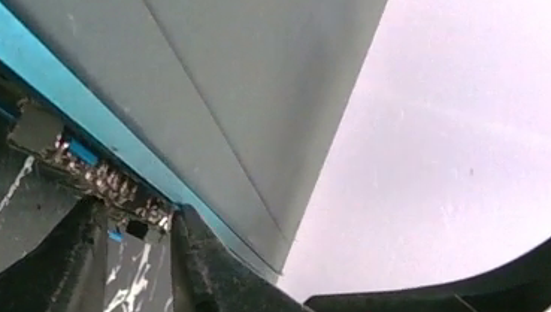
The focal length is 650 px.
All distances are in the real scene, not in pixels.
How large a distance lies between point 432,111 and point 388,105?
0.048 meters

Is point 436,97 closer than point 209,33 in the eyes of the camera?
No

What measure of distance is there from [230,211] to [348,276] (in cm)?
61.4

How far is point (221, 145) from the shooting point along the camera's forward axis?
0.516ft

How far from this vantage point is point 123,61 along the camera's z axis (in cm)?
9.1

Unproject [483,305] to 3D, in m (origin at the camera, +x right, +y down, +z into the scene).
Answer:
(0.085, 0.063, 0.296)

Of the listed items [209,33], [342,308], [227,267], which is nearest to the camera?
[227,267]

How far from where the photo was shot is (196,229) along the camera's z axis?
0.399 feet

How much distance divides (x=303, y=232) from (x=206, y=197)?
64.2cm

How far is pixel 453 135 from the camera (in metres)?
0.784

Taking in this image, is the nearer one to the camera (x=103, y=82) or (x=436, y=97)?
(x=103, y=82)

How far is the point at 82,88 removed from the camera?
84 millimetres

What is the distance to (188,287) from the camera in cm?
9.7

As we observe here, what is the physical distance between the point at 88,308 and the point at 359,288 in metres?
0.708

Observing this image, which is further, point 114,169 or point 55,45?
point 114,169

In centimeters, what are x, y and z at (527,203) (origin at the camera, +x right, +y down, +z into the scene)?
(26.6, 5.1, 76.6)

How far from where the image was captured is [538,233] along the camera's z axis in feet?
2.494

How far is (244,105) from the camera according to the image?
0.545 feet

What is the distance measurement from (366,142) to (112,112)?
71.3cm

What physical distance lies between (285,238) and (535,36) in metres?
0.557

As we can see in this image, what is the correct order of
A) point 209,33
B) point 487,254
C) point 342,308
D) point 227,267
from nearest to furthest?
1. point 227,267
2. point 209,33
3. point 342,308
4. point 487,254

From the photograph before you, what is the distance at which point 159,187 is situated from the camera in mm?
129

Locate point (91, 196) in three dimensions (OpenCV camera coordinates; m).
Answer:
(-0.041, 0.009, 0.139)
